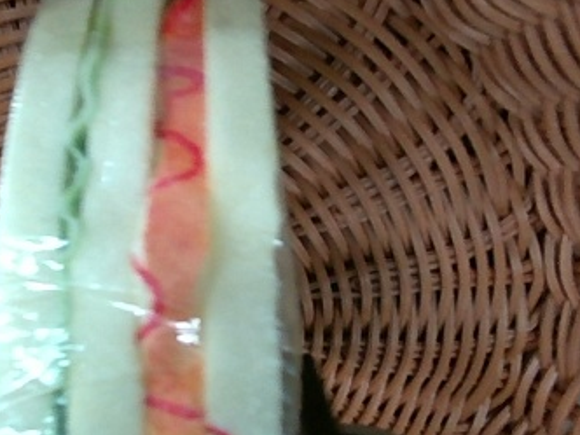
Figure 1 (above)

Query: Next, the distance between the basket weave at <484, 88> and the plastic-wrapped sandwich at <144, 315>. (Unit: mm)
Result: 97
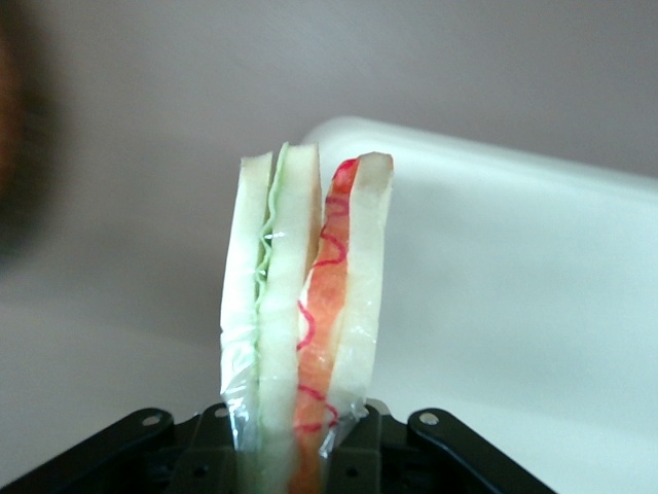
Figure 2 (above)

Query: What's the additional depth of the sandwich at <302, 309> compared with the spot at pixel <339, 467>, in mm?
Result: 25
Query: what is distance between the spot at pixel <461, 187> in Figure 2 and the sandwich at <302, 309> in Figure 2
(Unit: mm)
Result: 162
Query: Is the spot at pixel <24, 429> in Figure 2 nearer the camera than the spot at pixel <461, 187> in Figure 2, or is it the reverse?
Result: spot at pixel <461, 187> in Figure 2
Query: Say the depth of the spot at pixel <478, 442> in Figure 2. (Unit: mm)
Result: 102
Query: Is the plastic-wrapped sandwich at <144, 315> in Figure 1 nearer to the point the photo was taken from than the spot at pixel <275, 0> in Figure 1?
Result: Yes.
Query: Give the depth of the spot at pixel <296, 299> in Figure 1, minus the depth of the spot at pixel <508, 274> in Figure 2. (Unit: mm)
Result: -129
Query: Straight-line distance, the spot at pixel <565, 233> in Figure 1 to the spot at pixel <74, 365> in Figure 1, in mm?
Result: 119
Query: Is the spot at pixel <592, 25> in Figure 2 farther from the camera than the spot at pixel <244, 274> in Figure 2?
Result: Yes.
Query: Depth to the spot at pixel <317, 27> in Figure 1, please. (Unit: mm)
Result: 152
